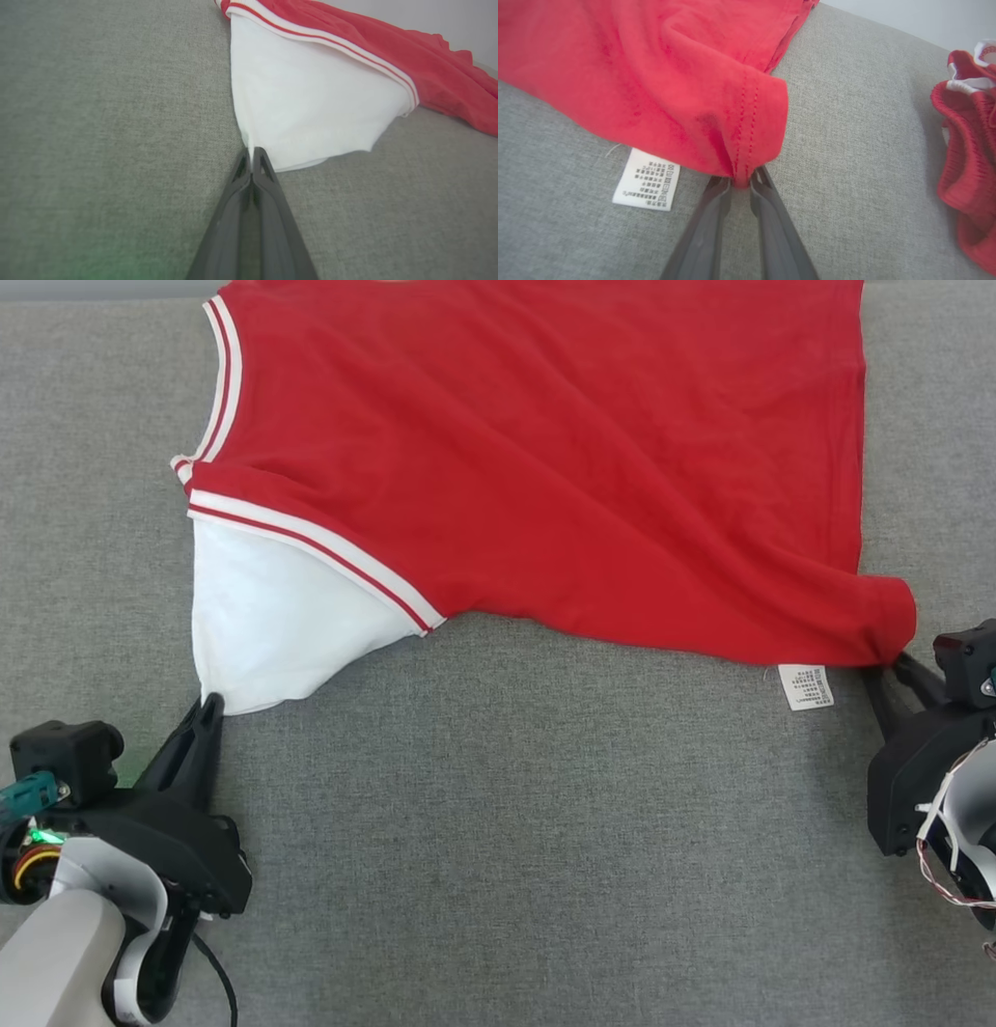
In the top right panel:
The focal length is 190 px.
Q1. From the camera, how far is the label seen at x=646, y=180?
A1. 3.7 inches

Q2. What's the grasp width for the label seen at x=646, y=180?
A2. 1.1 inches

